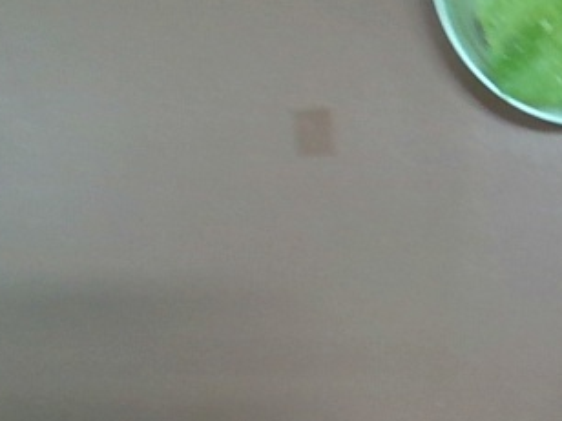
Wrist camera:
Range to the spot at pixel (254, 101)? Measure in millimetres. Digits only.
475
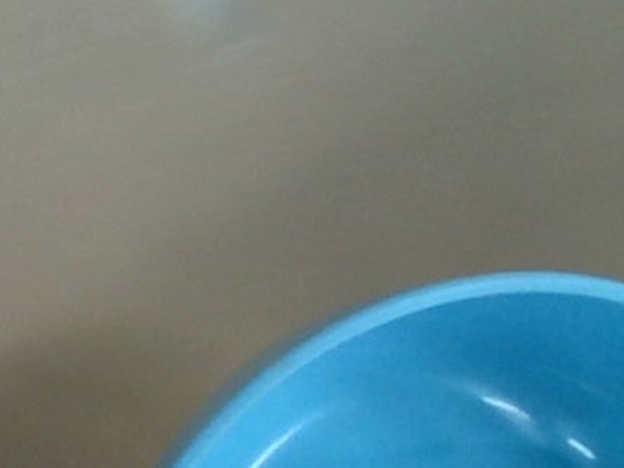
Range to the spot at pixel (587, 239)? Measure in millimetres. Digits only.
369
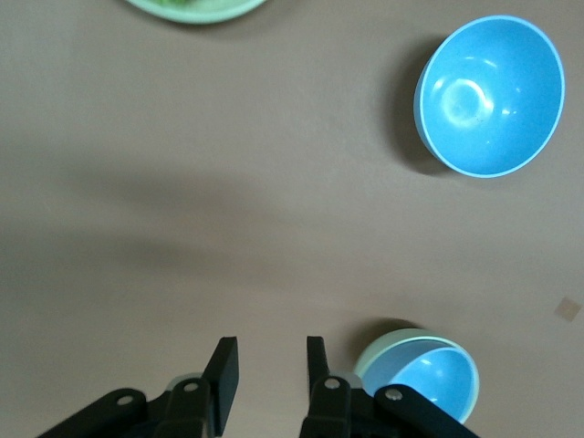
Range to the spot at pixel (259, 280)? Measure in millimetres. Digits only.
371
